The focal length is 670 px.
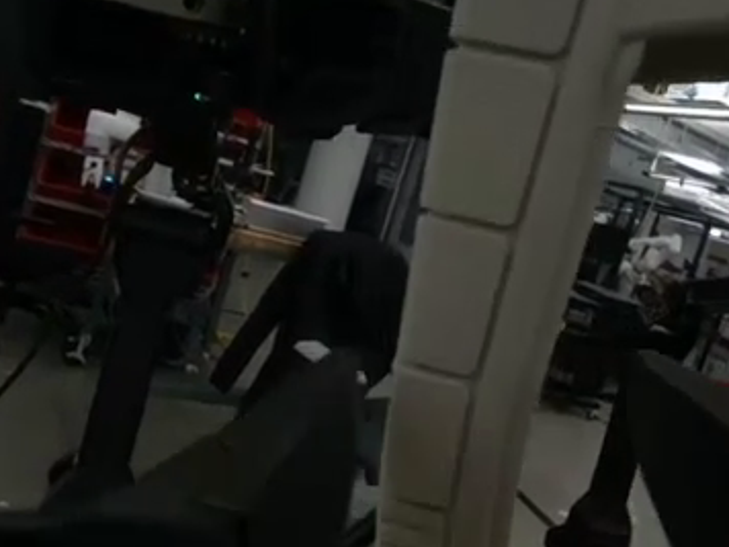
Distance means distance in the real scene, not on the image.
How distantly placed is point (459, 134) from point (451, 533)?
0.210 ft

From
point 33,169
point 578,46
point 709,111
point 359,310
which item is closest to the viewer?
point 578,46

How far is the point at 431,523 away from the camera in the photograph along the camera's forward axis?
0.355 feet

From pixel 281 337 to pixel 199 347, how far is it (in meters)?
0.766

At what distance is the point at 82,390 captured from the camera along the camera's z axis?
3194mm

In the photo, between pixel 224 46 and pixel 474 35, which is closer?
pixel 474 35

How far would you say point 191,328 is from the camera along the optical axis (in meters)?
3.213

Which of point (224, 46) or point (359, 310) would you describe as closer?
point (224, 46)

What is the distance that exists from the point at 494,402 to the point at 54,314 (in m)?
3.966

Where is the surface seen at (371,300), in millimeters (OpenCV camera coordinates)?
(31, 96, 2404)

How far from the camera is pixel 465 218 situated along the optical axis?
3.73 inches

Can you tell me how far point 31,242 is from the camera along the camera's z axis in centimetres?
371.9

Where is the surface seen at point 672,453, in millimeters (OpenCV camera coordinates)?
(42, 25, 86)

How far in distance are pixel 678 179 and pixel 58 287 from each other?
13.892 ft

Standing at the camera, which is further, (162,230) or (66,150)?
(66,150)

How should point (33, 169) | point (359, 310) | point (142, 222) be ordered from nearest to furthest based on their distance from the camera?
point (142, 222) → point (359, 310) → point (33, 169)

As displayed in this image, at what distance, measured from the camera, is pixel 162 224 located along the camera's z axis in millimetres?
566

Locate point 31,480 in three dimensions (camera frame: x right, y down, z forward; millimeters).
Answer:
(-1138, 713, 2407)

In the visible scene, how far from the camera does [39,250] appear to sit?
3722mm

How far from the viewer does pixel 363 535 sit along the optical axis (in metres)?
0.696

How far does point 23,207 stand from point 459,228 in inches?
162.30

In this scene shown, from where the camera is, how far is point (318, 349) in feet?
7.194

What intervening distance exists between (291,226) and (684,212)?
3.412 metres
